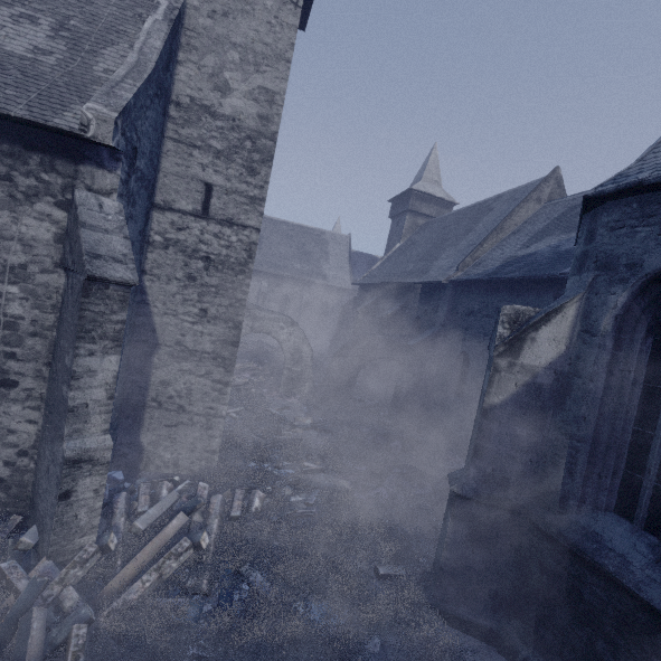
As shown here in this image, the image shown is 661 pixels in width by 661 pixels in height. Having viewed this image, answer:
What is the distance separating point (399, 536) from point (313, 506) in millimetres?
2144

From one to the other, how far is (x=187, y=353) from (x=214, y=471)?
9.93 feet

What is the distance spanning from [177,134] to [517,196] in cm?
1704

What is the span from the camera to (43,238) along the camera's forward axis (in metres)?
5.81

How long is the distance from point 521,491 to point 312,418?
989cm

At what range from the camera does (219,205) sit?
28.3ft

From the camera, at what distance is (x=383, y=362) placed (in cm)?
2107

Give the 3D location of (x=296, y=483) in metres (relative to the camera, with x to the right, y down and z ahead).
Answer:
(-0.91, 4.13, 9.67)

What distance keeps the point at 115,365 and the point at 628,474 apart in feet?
25.4

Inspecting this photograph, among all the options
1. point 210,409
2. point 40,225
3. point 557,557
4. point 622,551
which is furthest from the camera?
point 210,409

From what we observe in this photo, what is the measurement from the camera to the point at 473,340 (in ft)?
49.4

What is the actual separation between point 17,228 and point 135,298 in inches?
107

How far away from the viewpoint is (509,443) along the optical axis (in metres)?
6.13

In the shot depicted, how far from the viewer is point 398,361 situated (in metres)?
17.9

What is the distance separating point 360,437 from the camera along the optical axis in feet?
45.2

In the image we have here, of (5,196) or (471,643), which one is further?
(471,643)

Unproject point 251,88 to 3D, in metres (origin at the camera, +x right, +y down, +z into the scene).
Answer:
(-1.91, -5.80, 8.47)

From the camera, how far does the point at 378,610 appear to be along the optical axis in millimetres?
5940

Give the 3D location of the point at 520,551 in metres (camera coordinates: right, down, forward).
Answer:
(3.08, 3.59, 5.94)

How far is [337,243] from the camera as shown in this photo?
40269 mm

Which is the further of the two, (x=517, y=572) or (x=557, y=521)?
(x=517, y=572)

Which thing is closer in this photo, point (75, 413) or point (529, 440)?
point (75, 413)

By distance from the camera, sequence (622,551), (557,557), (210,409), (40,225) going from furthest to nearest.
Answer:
(210,409) → (40,225) → (557,557) → (622,551)
